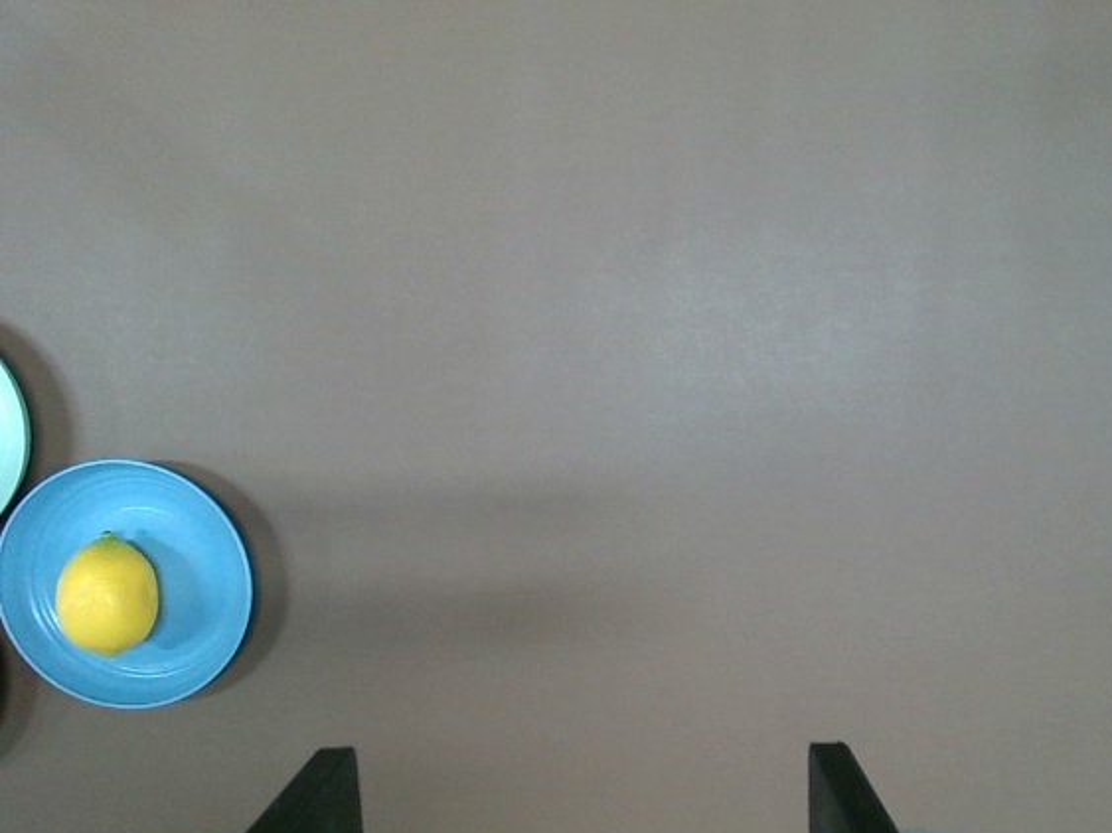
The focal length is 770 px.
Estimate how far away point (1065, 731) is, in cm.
63.4
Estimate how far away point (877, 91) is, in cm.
57.9
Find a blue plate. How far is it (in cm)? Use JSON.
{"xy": [147, 504], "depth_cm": 60.0}
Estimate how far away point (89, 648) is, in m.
0.564
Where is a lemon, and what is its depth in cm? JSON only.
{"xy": [107, 587], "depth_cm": 55.6}
